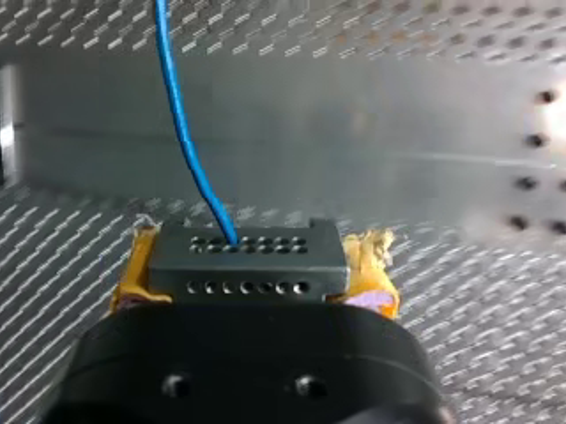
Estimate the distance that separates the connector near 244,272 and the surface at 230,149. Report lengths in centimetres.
Best guess: 31.9 cm.
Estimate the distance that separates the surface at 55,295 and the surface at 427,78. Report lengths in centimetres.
Best guess: 36.6 cm.
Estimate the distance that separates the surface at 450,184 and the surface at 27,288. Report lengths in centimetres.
Best guess: 37.8 cm.
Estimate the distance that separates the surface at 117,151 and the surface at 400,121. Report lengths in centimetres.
Best guess: 22.6 cm.
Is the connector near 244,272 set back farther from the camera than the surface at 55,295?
no
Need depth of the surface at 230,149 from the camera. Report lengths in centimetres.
Roughly 41.9 cm.
